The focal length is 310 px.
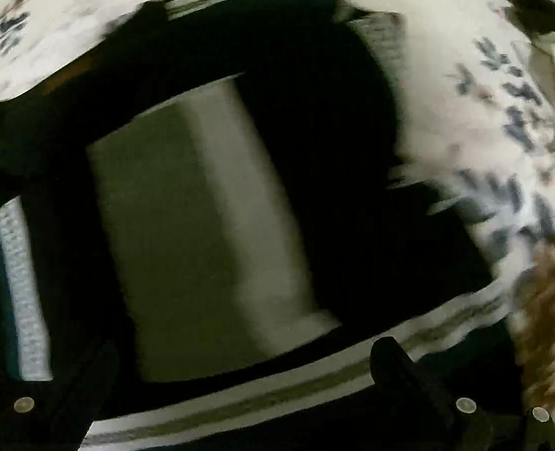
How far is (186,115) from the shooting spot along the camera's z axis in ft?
0.593

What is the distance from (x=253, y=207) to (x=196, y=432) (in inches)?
5.20

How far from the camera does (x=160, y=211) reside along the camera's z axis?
0.168 meters

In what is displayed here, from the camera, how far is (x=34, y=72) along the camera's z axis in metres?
0.187

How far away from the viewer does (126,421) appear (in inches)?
5.39

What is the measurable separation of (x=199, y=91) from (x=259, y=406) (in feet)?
0.638

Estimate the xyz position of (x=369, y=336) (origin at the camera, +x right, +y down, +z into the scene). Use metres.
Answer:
(0.051, 0.059, 0.153)

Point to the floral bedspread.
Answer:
[546,171]

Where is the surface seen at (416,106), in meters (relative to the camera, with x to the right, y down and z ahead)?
(0.097, -0.084, 0.187)

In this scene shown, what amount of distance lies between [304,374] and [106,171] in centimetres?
17.1

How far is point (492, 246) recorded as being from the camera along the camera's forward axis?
6.58 inches

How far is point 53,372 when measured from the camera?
0.461 ft

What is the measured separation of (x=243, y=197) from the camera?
17.0 cm

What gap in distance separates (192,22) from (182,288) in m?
0.198

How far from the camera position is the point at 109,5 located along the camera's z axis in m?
0.205
